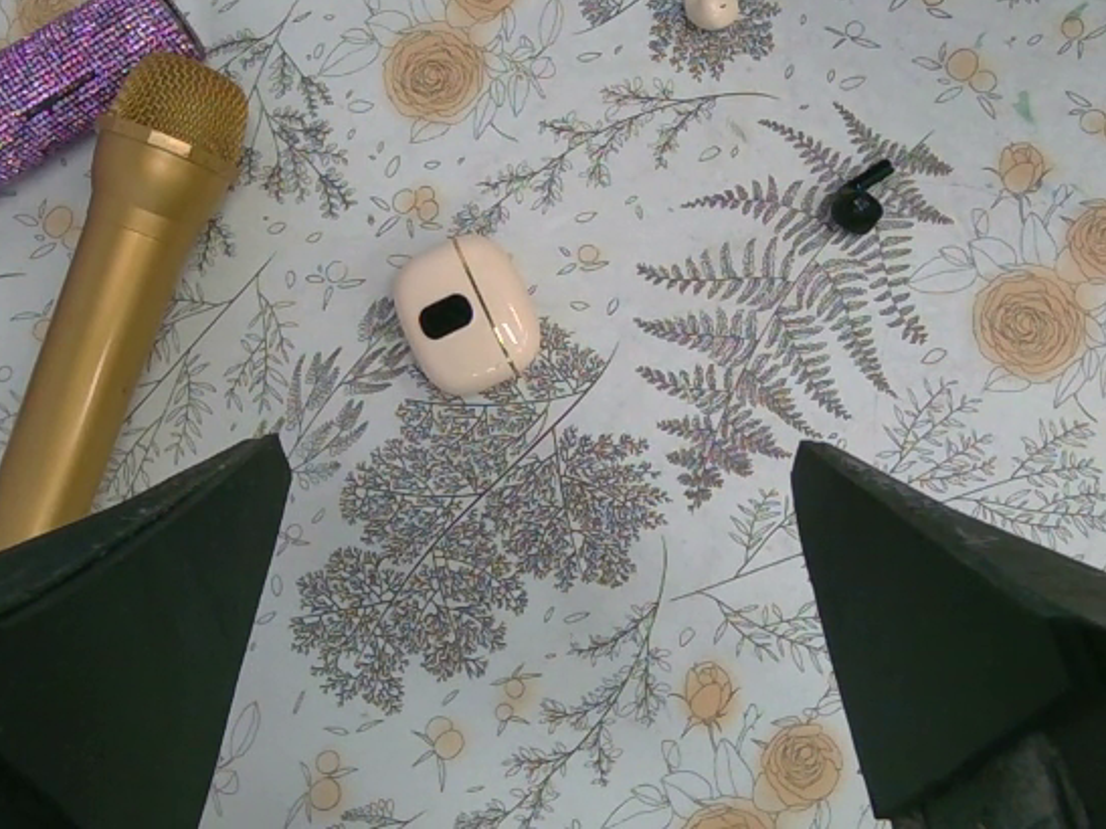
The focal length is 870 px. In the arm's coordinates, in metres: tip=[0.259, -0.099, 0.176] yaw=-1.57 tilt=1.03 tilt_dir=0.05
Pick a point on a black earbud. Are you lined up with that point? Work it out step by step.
Black earbud: pixel (856, 211)
Going straight down, the gripper lands at: (574, 475)
Gap right in the image ≈ 0.100 m
Gap up in the image ≈ 0.093 m
Image right, in the arm's axes = (cos(yaw), sin(yaw)) = (cos(-1.57), sin(-1.57)) = (0.001, -1.000)
Image up, in the arm's axes = (-sin(yaw), cos(yaw)) = (1.000, 0.001)
Move = gap right × image right + gap up × image up = 0.100 × (0.001, -1.000) + 0.093 × (1.000, 0.001) = (0.093, -0.100) m
New position = tip + move = (0.259, -0.099) + (0.093, -0.100) = (0.352, -0.199) m
Length of the move = √(0.093² + (-0.100)²) = 0.137 m
Lined up (within 0.02 m)? 0.137 ≥ 0.02, so no
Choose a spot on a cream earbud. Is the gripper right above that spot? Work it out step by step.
Cream earbud: pixel (712, 5)
Going straight down, the gripper lands at: (574, 475)
Gap right in the image ≈ 0.051 m
Gap up in the image ≈ 0.170 m
Image right, in the arm's axes = (cos(yaw), sin(yaw)) = (cos(-1.57), sin(-1.57)) = (0.001, -1.000)
Image up, in the arm's axes = (-sin(yaw), cos(yaw)) = (1.000, 0.001)
Move = gap right × image right + gap up × image up = 0.051 × (0.001, -1.000) + 0.170 × (1.000, 0.001) = (0.170, -0.051) m
New position = tip + move = (0.259, -0.099) + (0.170, -0.051) = (0.429, -0.150) m
Length of the move = √(0.170² + (-0.051)²) = 0.177 m
Lined up (within 0.02 m)? 0.177 ≥ 0.02, so no
